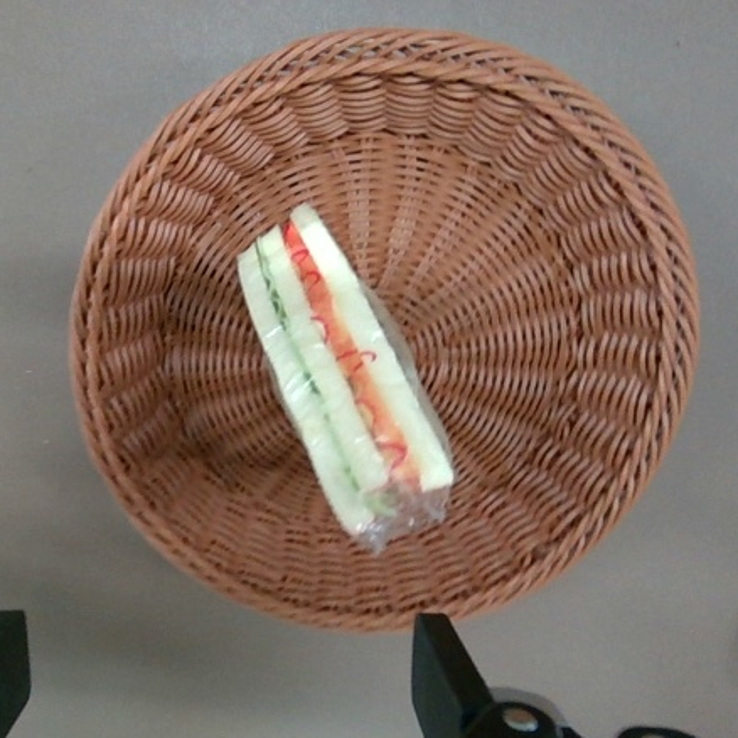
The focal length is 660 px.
Prompt: From the wrist camera view, how far is the sandwich seen at (344, 378) from the fingertips? Give it in meters. Digits only.
Response: 0.129

